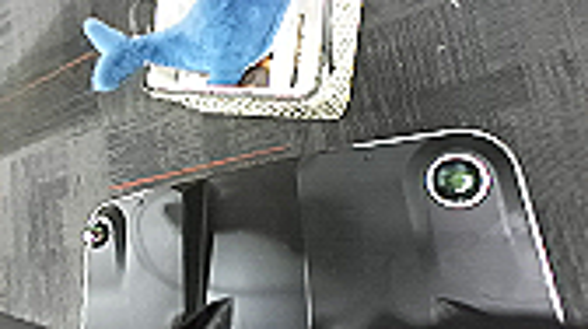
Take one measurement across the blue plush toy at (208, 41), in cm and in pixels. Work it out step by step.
True size ≈ 32.1 cm
Opposite edges: (97, 48), (271, 38)
Size in the image = √((271 - 97)² + (48 - 38)²) = 174 px
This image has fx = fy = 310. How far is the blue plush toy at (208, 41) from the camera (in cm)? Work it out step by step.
Distance = focal length × true size / size in the image = 310 × 32.1 / 174 = 57.2 cm
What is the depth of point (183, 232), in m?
0.459
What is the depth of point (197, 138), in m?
0.801
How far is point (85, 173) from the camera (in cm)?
98.0
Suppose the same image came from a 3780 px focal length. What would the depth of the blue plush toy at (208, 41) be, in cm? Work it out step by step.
Distance = focal length × true size / size in the image = 3780 × 32.1 / 174 = 697.3 cm
